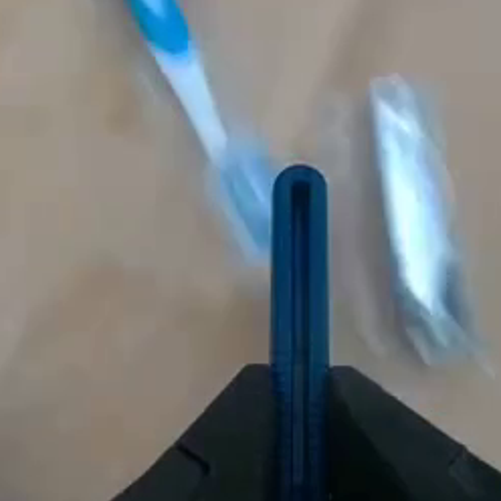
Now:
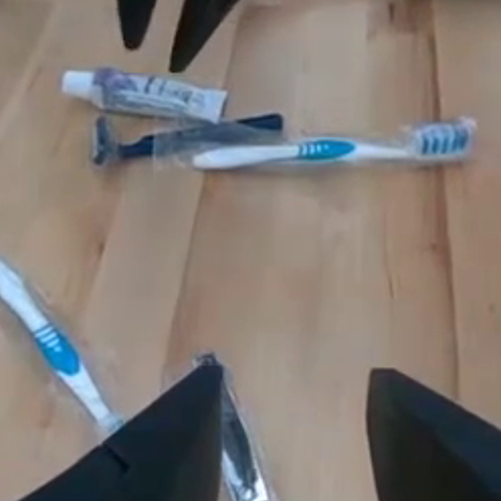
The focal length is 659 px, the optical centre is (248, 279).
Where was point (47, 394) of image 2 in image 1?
[133, 81]
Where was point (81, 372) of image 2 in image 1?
[190, 58]
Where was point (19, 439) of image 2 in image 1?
[76, 139]
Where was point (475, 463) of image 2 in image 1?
on the gripper
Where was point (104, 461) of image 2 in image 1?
on the gripper
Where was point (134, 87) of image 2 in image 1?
out of view
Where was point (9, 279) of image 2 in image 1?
out of view
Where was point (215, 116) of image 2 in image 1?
out of view
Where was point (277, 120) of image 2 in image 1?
out of view
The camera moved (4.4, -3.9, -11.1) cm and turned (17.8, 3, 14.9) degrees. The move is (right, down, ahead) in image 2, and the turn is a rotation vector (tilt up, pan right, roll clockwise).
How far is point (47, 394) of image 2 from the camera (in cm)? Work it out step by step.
Same point in image 1: (133, 81)
Lens distortion: small
Corrected for the turn = (133, 81) rotated by (-17.8, -3, -14.9) degrees = (82, 328)
Disparity in y = 328 - 394 = -66 px
Pixels from centre = 328 - 279 = 49 px
Depth = (focal length × move down - pixels from centre × move ahead) / disparity = (659 × (-3.9) - 49 × (-11.1)) / (-66) = (-2570.1 - (-543.9)) / (-66) = -2026.2 / (-66) = 30.7 cm
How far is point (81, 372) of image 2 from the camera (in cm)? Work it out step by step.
Same point in image 1: (190, 58)
Lens distortion: small
Corrected for the turn = (190, 58) rotated by (-17.8, -3, -14.9) degrees = (132, 293)
Disparity in y = 293 - 372 = -79 px
Pixels from centre = 293 - 279 = 14 px
Depth = (focal length × move down - pixels from centre × move ahead) / disparity = (659 × (-3.9) - 14 × (-11.1)) / (-79) = (-2570.1 - (-155.4)) / (-79) = -2414.7 / (-79) = 30.6 cm
